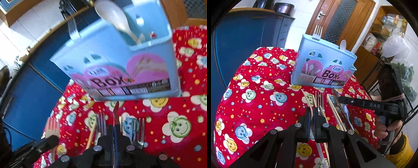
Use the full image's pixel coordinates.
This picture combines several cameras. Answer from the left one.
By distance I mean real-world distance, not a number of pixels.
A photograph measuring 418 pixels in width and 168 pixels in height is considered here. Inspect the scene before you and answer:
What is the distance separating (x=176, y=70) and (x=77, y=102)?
0.258m

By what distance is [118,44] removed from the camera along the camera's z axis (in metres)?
0.102

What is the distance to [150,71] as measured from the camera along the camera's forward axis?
115 mm

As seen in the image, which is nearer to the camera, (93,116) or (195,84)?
(195,84)

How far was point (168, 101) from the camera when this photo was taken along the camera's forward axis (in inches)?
4.99

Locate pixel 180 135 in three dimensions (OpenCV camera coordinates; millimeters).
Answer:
(95, 59, 92)

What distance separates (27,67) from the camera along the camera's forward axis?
1.590 feet

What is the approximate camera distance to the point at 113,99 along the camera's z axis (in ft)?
0.635

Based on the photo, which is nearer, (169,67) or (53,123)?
(169,67)

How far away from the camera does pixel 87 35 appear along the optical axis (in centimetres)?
10.5

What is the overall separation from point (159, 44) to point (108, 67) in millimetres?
66

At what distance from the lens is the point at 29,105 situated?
19.90 inches

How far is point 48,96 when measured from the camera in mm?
586

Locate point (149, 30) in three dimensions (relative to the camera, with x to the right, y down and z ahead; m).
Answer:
(0.063, -0.079, 0.126)

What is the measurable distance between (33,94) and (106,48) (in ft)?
1.946

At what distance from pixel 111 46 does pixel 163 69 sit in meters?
0.064

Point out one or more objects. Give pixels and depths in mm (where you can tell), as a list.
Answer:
- thin metal utensil [116, 112]
- light blue utensil box [120, 67]: 126 mm

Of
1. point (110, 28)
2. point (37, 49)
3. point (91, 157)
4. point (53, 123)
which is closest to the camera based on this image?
point (91, 157)
